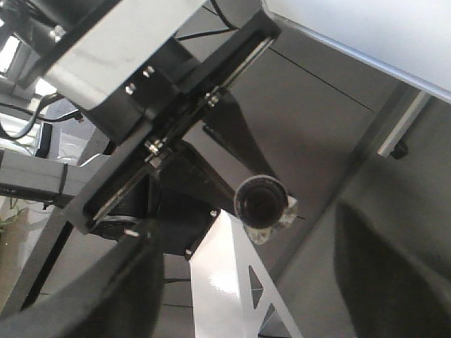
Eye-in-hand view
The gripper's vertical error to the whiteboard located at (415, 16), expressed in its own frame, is 5 centimetres up.
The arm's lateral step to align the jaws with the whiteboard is 17 centimetres to the right.
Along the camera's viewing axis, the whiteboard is 40 centimetres out.
